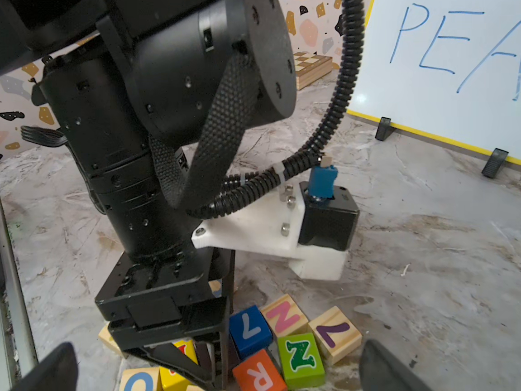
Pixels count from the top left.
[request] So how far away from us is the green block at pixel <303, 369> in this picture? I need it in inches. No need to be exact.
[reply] The camera is 9 inches from the green block at pixel <303, 369>.
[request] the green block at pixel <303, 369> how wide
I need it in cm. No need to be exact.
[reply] Around 3 centimetres, I'd say.
